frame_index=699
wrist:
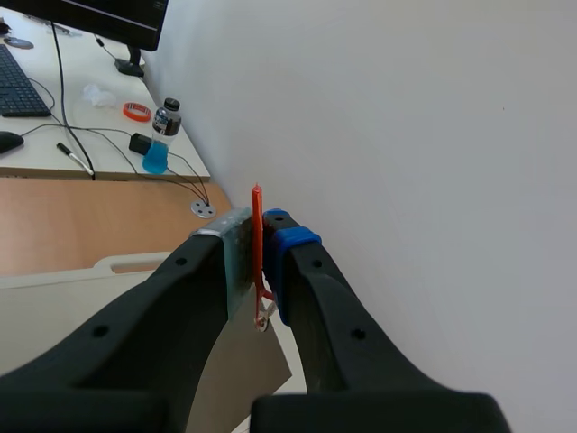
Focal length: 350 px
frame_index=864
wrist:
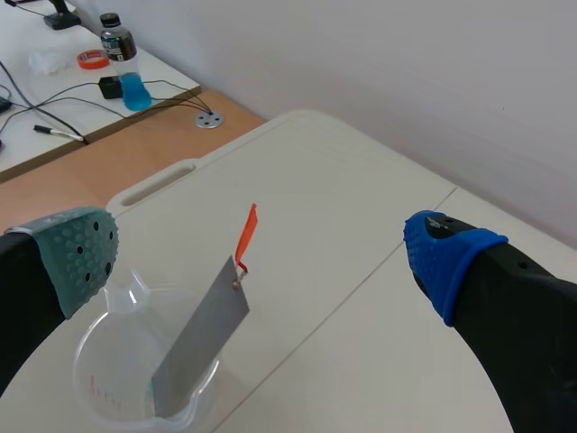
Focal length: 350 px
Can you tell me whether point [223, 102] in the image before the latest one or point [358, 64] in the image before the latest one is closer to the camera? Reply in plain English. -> point [358, 64] in the image before the latest one
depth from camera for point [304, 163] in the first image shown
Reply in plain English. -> I'd estimate 84.0cm.
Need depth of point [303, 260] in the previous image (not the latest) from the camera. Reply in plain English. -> The camera is 9.4cm from point [303, 260] in the previous image (not the latest).
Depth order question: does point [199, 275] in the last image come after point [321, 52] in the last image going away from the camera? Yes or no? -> no
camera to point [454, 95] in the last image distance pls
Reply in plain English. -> Maybe 52.8cm.
